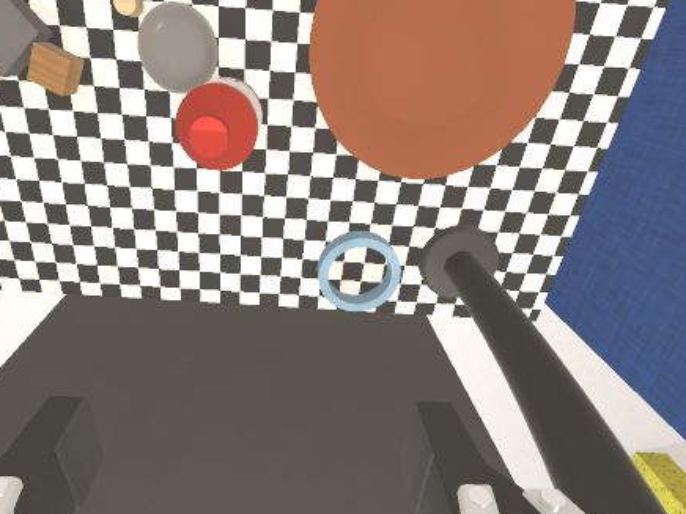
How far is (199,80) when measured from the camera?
0.44 meters

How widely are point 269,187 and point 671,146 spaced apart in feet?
1.39

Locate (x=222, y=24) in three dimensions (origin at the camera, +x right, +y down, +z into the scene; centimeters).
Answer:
(-11.8, -22.2, 43.2)

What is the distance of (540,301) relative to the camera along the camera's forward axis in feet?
1.99

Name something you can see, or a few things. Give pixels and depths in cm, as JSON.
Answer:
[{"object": "block", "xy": [55, 68], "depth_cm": 39.5}, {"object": "cylinder", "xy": [128, 2], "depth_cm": 39.1}, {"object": "plate", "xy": [439, 40], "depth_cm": 46.2}, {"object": "bottle", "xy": [219, 123], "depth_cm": 33.3}, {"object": "bowl", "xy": [177, 47], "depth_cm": 43.0}]

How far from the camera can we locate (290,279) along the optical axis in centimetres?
55.1

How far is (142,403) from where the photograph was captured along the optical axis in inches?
25.95

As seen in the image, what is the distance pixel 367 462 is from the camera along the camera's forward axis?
62.8 centimetres

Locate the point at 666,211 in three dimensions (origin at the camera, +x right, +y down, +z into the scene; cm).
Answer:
(33.2, -4.4, 52.0)

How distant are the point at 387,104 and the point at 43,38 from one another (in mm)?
340

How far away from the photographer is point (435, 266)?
54.5 cm

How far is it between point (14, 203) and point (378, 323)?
2.380 feet

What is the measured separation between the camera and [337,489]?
0.58 metres

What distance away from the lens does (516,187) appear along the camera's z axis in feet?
1.77
